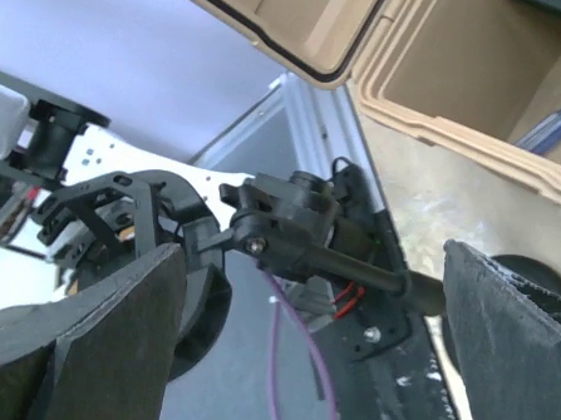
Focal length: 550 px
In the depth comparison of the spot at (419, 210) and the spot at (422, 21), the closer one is the spot at (422, 21).
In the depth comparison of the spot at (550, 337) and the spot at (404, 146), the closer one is the spot at (550, 337).
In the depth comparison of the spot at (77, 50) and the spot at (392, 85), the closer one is the spot at (392, 85).
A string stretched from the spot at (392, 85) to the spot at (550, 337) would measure 0.312 meters.
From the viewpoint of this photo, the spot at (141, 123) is 0.765 meters away.
